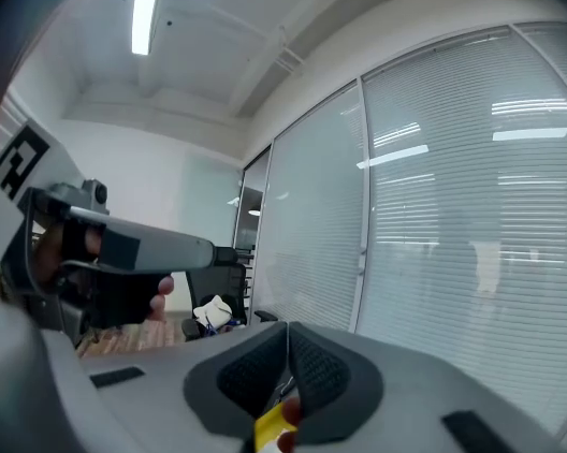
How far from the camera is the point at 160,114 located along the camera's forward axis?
1.879m

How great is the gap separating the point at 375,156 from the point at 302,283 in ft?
2.796

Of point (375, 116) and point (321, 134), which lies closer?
point (375, 116)

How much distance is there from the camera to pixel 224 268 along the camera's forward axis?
1363mm

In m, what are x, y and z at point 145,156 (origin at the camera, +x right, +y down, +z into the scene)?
(-1.914, -1.022, 1.786)

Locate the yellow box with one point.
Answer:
[273,434]

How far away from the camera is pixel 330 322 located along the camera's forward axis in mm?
759

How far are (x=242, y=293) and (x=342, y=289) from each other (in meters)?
0.942

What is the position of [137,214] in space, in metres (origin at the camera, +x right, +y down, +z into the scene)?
(-1.922, -0.203, 1.727)

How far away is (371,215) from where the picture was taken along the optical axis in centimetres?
70.5

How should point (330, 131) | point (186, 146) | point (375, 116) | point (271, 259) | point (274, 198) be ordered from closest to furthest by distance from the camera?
point (375, 116) < point (330, 131) < point (271, 259) < point (274, 198) < point (186, 146)

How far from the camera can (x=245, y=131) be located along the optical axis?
2.618m

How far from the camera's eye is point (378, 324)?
0.558 metres

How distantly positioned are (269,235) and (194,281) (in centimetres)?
74.1

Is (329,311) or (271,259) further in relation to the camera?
(271,259)

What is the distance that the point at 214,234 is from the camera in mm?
2262

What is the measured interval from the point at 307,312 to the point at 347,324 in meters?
0.286

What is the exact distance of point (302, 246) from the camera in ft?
3.478
